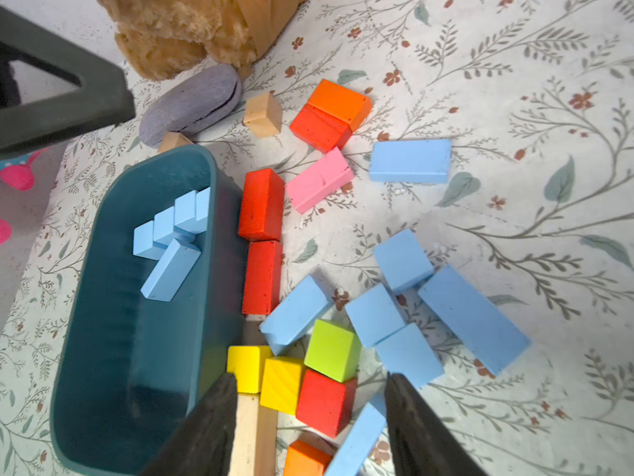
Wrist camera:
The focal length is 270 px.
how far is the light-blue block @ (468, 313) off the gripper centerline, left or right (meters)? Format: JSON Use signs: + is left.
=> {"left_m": -0.097}
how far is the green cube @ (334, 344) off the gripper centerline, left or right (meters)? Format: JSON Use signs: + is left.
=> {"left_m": -0.014}
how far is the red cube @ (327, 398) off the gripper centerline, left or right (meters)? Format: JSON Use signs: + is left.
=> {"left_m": -0.009}
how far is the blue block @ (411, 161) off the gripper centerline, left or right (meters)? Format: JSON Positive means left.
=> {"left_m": -0.077}
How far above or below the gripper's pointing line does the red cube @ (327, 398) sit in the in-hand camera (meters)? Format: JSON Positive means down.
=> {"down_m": 0.081}
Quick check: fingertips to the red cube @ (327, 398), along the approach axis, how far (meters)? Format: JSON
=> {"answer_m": 0.053}
